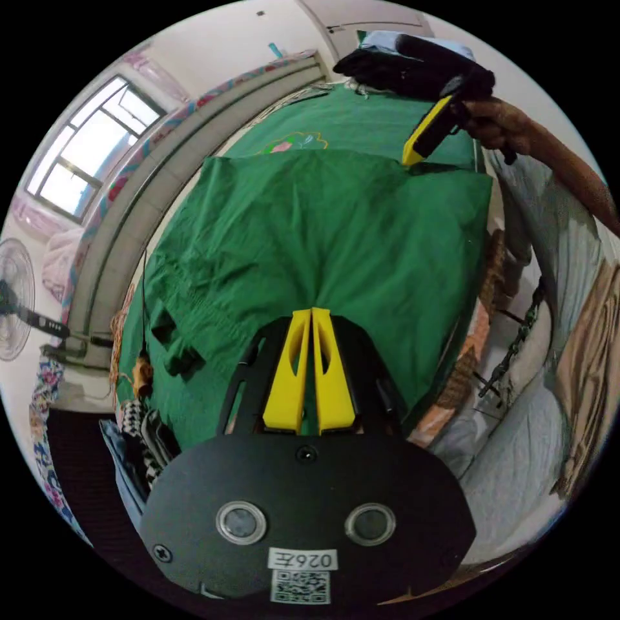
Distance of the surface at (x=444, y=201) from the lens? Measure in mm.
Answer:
167 millimeters
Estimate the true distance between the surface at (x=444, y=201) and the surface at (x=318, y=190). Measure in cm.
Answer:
17.5 centimeters
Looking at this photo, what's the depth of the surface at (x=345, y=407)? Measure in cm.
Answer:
6.7 centimeters
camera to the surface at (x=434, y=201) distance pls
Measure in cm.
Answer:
17.2 centimeters
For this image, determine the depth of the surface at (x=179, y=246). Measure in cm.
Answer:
33.0 centimeters
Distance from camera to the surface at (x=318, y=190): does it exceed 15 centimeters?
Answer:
yes
